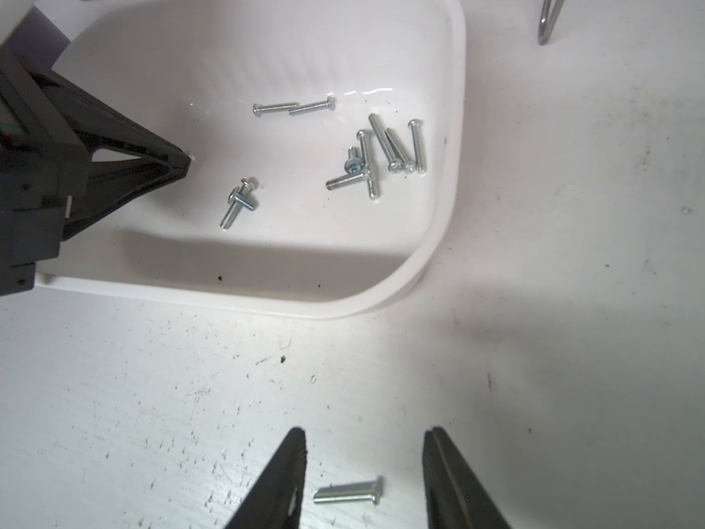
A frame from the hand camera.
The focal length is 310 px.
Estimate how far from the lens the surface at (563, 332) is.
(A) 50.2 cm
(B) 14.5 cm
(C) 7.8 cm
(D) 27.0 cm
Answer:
B
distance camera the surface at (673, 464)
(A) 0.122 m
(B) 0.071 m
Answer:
A
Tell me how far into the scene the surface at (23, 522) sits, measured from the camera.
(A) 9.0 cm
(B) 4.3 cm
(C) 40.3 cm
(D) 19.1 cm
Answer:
D
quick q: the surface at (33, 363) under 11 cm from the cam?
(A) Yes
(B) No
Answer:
B
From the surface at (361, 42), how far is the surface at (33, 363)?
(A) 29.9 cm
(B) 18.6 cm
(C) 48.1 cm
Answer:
A
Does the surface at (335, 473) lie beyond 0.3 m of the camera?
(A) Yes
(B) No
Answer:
B
